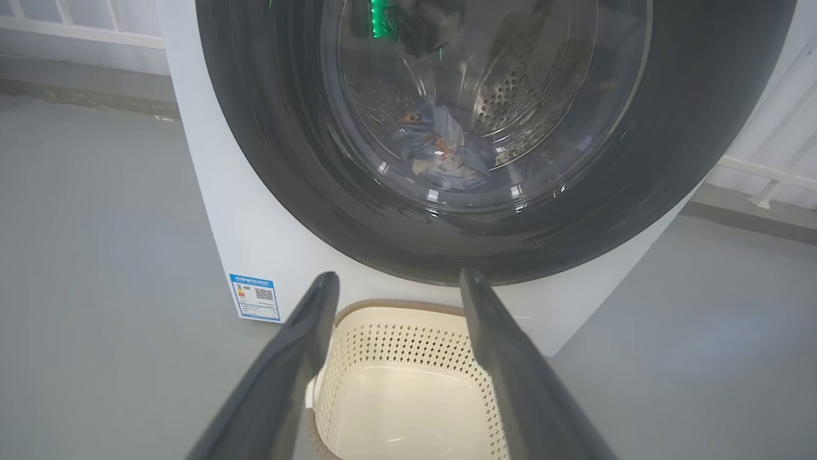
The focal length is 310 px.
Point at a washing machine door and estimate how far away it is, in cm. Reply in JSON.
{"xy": [269, 128], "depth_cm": 29.2}
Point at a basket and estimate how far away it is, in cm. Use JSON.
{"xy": [409, 338], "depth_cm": 49.1}
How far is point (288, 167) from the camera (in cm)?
31.3
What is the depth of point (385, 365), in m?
0.510
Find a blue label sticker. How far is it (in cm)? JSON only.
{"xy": [254, 296], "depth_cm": 48.2}
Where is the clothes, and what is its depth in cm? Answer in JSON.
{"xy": [440, 150], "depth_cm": 39.8}
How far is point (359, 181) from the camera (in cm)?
34.0
